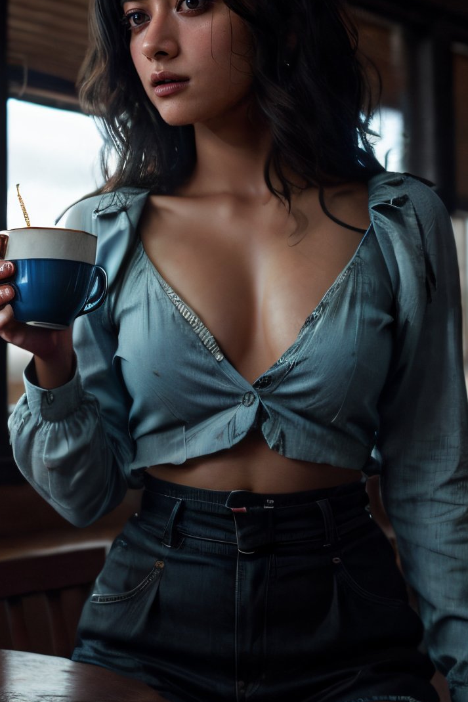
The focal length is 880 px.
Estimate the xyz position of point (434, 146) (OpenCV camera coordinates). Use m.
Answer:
(0.89, -0.91, 3.93)

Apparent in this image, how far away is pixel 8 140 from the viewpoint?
2.58 metres

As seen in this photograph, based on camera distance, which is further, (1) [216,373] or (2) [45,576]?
(2) [45,576]

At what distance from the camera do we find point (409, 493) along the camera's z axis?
49.2 inches

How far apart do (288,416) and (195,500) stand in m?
0.16

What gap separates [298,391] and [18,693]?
0.50m

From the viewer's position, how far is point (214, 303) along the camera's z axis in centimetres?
124

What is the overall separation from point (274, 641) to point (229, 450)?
0.24 m

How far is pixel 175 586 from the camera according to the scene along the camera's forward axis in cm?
111

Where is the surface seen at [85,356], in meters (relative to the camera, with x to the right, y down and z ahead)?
(-0.22, 0.01, 1.28)

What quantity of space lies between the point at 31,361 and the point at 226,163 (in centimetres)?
48

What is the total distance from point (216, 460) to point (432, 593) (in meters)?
0.36

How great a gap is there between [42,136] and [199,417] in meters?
1.75

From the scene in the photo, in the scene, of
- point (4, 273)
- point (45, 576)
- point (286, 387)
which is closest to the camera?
point (4, 273)

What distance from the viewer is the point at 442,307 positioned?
4.18 ft

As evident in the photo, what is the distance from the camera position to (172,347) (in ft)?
3.90

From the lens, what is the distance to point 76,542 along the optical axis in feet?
7.93

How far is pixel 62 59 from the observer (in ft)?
8.93

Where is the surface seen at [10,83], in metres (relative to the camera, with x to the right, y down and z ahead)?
(-0.66, -0.79, 2.61)

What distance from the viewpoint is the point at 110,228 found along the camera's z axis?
1317mm

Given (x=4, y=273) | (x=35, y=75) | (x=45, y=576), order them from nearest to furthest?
(x=4, y=273), (x=45, y=576), (x=35, y=75)

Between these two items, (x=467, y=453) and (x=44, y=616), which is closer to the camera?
(x=467, y=453)
